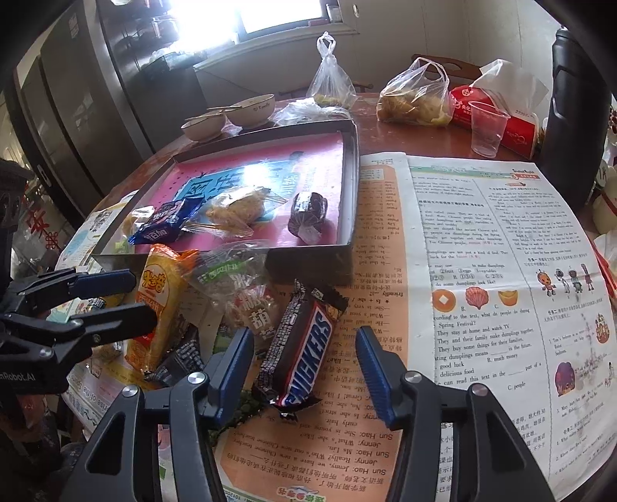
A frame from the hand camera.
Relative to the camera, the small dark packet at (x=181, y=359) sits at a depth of 115 millimeters.
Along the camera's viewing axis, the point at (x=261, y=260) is 131 millimeters out.
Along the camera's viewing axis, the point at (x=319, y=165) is 243 millimeters out.
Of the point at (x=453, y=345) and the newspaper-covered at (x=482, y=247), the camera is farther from the newspaper-covered at (x=482, y=247).
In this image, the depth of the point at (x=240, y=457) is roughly 102 millimeters.
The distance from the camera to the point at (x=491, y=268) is 143 millimeters.
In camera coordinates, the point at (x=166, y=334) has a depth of 133 millimeters.
